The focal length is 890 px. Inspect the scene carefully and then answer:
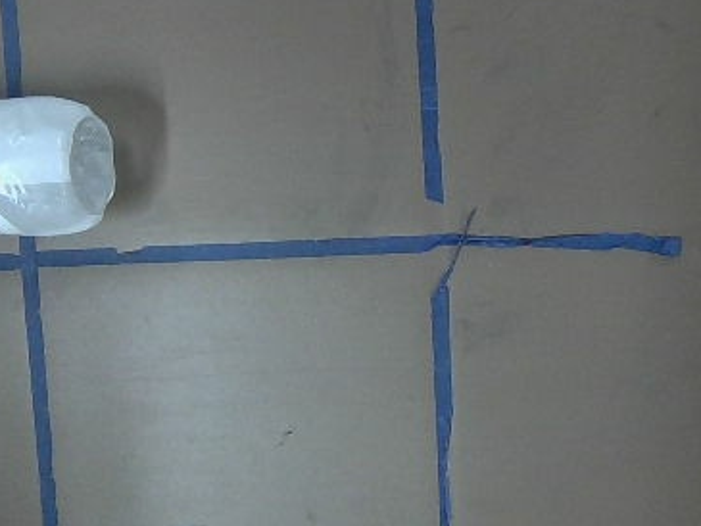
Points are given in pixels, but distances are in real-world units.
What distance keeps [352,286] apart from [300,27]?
0.498ft

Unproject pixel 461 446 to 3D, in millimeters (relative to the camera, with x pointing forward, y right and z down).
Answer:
(524, 65, 107)

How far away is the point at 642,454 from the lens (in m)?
0.508

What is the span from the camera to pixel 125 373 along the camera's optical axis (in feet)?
1.806

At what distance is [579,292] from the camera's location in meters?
0.502

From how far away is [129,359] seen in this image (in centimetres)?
54.9

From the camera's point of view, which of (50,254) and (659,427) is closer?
(659,427)

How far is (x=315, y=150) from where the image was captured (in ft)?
1.687

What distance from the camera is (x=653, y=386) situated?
0.502 meters

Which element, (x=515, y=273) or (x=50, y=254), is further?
(x=50, y=254)

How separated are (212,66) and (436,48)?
130 millimetres

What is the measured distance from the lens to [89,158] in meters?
0.492

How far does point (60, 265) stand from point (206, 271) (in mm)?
90

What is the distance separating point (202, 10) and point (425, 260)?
0.631 ft

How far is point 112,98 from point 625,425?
0.353 m

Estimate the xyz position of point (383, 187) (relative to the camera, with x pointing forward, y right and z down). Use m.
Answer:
(0.511, 0.019, -0.044)

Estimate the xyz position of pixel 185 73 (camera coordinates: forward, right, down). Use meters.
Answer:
(0.520, -0.095, -0.110)

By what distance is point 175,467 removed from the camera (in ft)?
1.816

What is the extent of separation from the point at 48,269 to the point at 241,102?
15.5cm

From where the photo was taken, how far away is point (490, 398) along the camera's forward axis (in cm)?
51.8

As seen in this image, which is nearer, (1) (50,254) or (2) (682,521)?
(2) (682,521)
